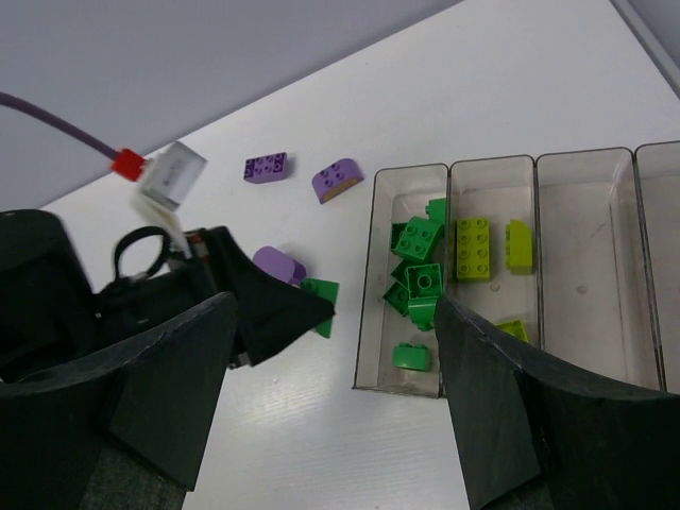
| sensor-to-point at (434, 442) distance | 395 millimeters |
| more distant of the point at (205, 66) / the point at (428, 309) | the point at (205, 66) |
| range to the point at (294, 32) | 558 millimeters |
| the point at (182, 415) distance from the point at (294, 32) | 565 millimeters |
